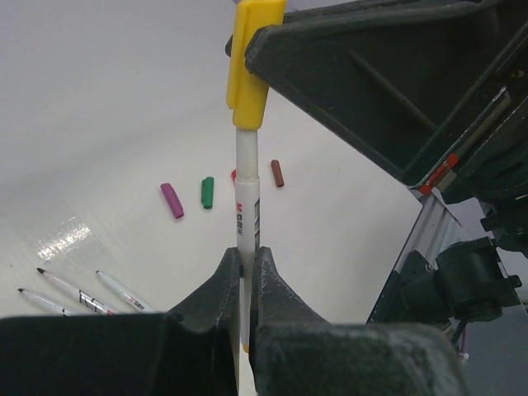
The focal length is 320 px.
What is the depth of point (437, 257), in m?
0.415
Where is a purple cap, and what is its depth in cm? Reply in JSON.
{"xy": [171, 197], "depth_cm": 35.7}
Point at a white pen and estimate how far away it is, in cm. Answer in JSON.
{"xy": [124, 293], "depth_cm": 28.5}
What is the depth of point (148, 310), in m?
0.288
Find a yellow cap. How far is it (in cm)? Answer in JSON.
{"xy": [256, 14], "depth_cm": 9.5}
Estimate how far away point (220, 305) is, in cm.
8.4
